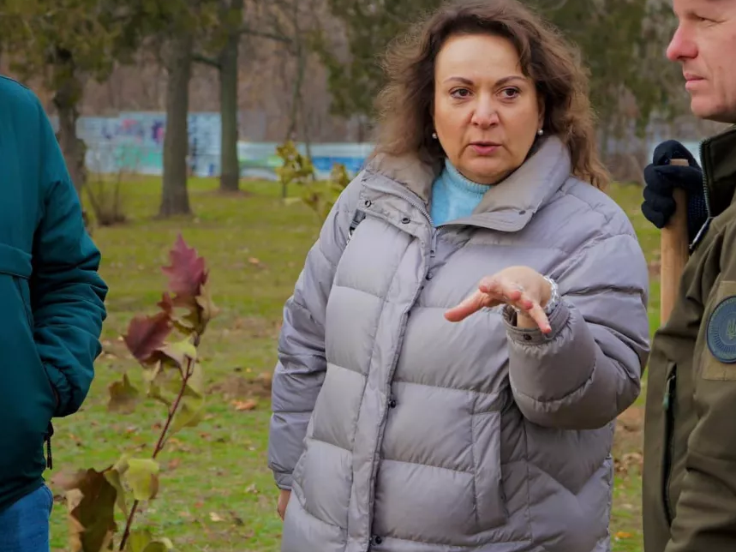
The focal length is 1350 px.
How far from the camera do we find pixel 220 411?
9.18 metres

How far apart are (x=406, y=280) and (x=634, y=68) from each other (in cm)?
2821

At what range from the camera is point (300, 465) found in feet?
9.23

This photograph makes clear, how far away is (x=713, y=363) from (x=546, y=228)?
72cm

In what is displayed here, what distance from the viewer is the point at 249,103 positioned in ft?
209

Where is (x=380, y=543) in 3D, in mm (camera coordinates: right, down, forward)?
(25, 515, 2597)

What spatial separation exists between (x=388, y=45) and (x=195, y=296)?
3.74ft

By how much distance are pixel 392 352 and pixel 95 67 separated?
1885 centimetres

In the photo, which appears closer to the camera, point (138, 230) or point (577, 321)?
point (577, 321)

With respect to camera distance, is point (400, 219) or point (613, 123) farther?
point (613, 123)

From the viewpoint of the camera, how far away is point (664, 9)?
31.4 metres

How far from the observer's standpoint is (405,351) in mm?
2609

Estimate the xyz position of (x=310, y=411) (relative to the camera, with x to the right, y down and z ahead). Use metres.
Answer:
(-0.13, 0.30, 3.01)

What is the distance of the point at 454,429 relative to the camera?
2.55 metres

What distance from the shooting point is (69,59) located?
68.9 ft

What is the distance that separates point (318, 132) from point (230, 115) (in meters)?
25.7

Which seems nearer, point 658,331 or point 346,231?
point 658,331

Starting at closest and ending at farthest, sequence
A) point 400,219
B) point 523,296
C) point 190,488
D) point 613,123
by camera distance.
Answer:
1. point 523,296
2. point 400,219
3. point 190,488
4. point 613,123

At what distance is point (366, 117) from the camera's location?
94.8 feet

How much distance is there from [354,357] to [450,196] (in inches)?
16.9

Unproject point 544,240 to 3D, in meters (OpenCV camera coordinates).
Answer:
(0.35, -0.07, 2.68)

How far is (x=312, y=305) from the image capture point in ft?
9.84

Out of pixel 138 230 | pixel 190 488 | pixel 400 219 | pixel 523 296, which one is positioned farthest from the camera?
pixel 138 230
